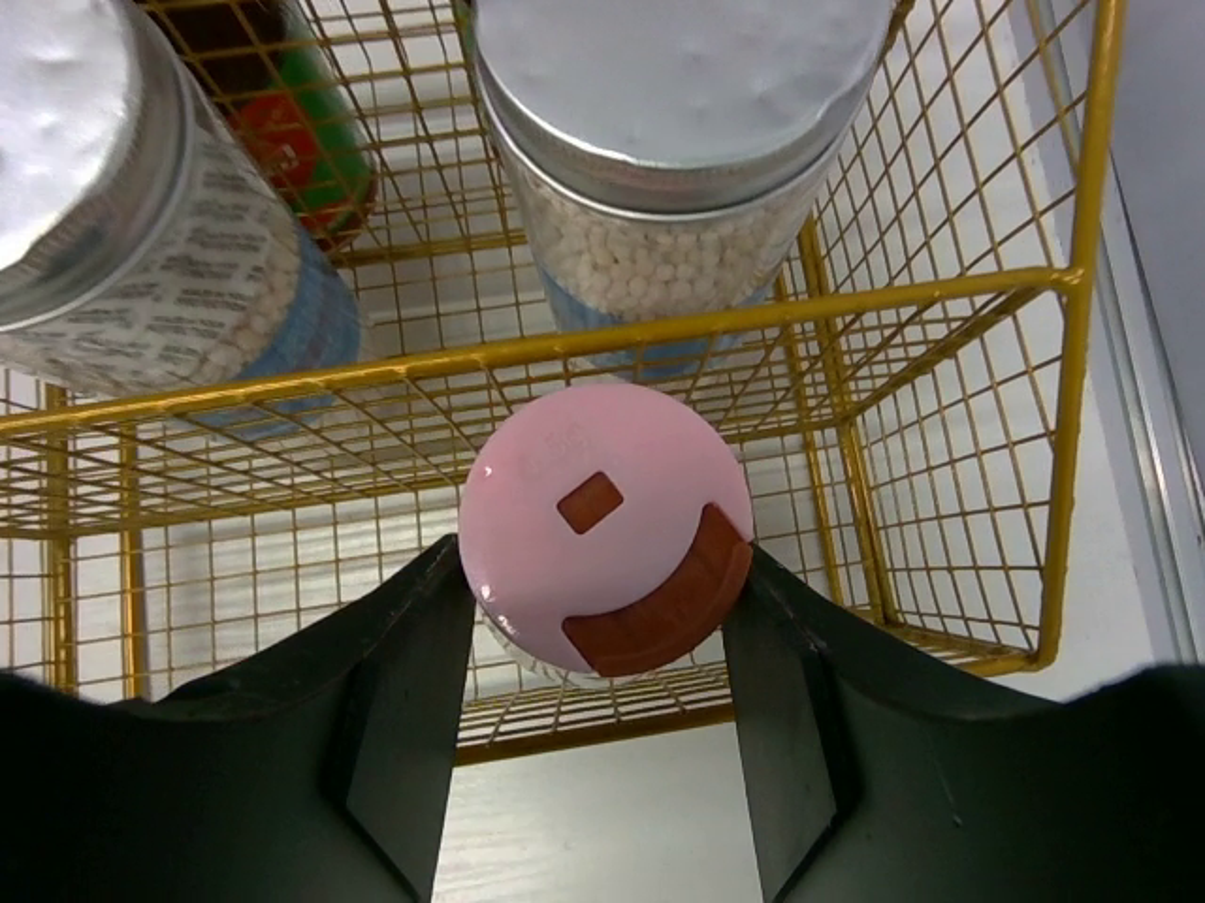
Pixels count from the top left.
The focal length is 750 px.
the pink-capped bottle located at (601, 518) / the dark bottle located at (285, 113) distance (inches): 5.2
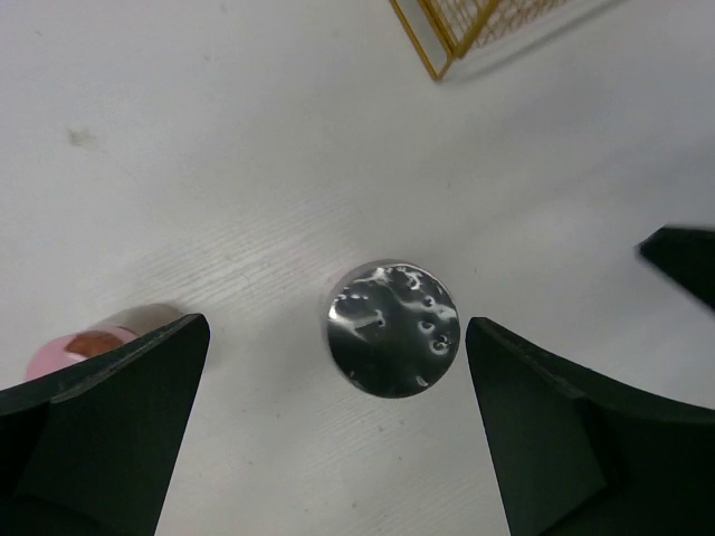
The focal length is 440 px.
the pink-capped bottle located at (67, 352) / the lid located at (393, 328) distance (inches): 6.2
